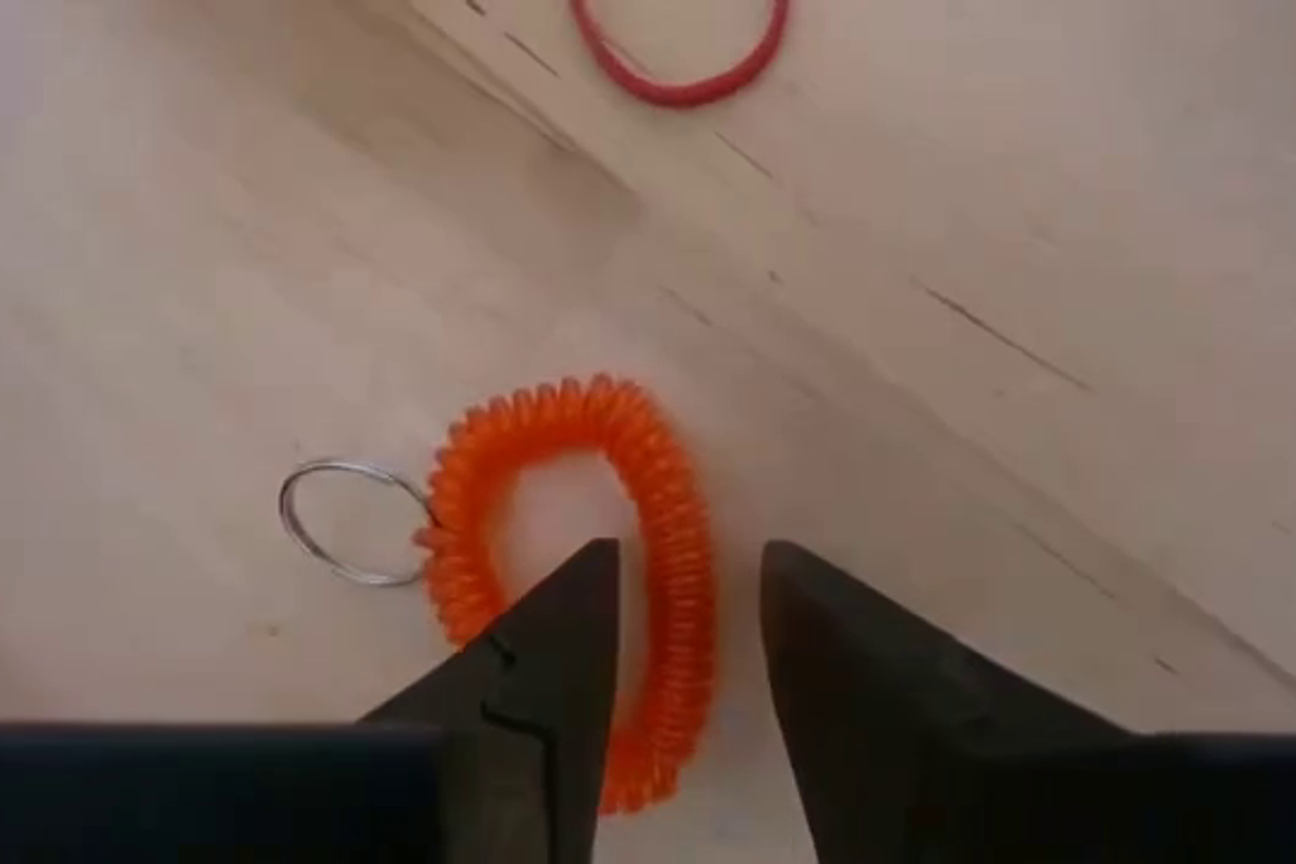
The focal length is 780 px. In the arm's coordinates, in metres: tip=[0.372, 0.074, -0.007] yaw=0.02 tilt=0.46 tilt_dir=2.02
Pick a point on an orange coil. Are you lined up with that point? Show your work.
Orange coil: at (598, 416)
Spot straight below the gripper: (706, 567)
Gap right in the picture ≈ -0.016 m
Gap up in the picture ≈ 0.021 m
Picture right, in the arm's axes = (cos(yaw), sin(yaw)) = (cos(0.02), sin(0.02)) = (1.000, 0.020)
Picture up, in the arm's axes = (-sin(yaw), cos(yaw)) = (-0.020, 1.000)
Move = gap right × picture right + gap up × picture up = -0.016 × (1.000, 0.020) + 0.021 × (-0.020, 1.000) = (-0.016, 0.021) m
Goal = tip + move = (0.372, 0.074) + (-0.016, 0.021) = (0.356, 0.095) m
Length of the move = √((-0.016)² + 0.021²) = 0.026 m
Lined up (within 0.02 m)? 0.026 ≥ 0.02, so no
